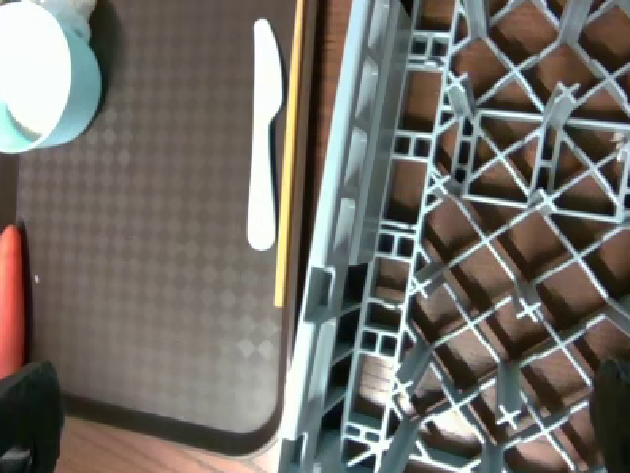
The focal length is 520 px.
<question>does the camera sit more than 97 cm from pixel (57, 127)
Answer yes or no.</question>
<answer>No</answer>
<question>What's the camera's distance to pixel (346, 370)? Report lengths in cm.</question>
<answer>About 36.0 cm</answer>
<question>Of the two, pixel (575, 286) and pixel (181, 313), which is closest to the camera?</question>
<answer>Pixel (575, 286)</answer>
<question>Let me know the depth of pixel (142, 459). Report lengths in cm.</question>
<answer>About 43.1 cm</answer>
<question>I want to know how far pixel (172, 324) is from the camera. Report lengths in cm.</question>
<answer>About 41.9 cm</answer>
